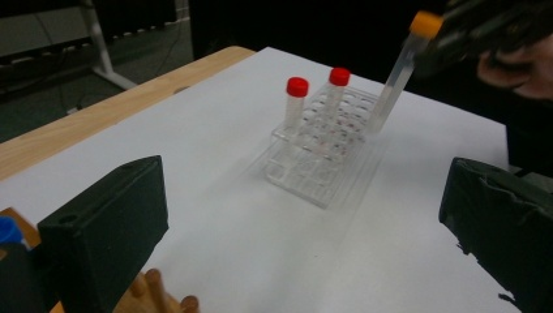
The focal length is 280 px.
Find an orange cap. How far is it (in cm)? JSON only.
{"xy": [427, 22], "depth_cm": 21.5}
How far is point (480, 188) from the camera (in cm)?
7.1
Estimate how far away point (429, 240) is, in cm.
29.8
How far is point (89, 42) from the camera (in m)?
1.970
